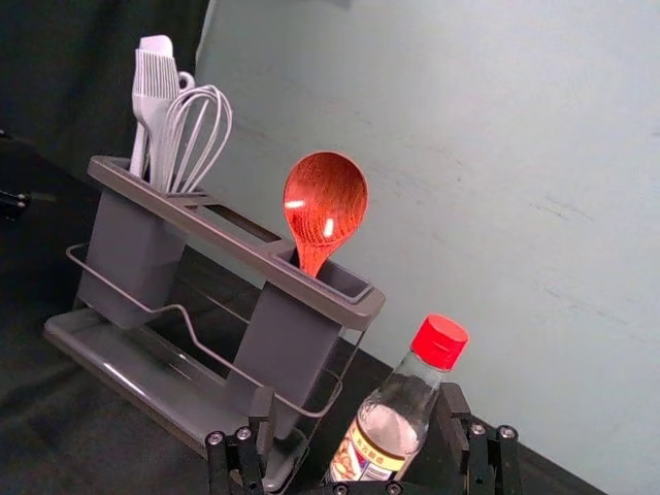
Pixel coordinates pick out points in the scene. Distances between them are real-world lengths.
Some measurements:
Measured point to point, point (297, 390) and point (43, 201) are 496 millimetres apart.
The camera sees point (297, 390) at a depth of 271 millimetres.
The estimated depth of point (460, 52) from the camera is 713 millimetres.
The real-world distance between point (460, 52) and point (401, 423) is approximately 678 millimetres.
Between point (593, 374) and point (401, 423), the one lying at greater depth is point (593, 374).
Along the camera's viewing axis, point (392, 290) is 827 millimetres out.
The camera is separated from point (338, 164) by 285 millimetres.
